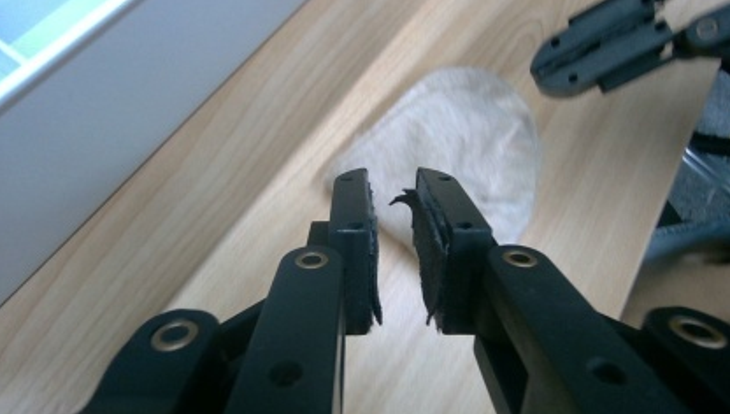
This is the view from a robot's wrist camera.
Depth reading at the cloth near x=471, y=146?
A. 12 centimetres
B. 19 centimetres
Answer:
B
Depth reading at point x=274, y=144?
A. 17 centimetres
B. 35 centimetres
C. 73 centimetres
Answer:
A
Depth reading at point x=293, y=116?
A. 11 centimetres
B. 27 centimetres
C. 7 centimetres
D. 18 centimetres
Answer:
D
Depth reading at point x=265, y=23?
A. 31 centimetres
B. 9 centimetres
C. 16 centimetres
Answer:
C
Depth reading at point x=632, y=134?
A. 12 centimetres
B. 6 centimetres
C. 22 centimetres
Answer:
C
